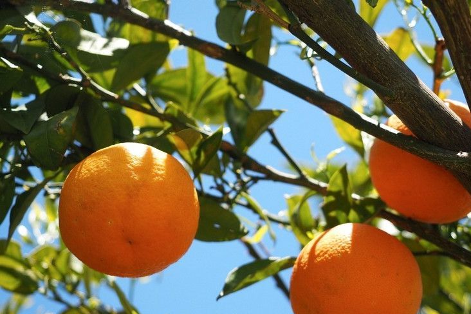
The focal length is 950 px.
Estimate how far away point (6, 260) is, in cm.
66.3
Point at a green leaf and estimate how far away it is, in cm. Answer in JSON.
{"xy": [253, 52], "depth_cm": 59.4}
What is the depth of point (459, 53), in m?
0.45
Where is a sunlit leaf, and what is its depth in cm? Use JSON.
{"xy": [254, 273], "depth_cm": 54.2}
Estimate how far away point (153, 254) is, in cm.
48.4
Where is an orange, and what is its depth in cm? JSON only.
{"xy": [128, 210], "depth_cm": 47.2}
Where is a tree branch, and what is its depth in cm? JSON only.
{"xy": [443, 243], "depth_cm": 54.4}
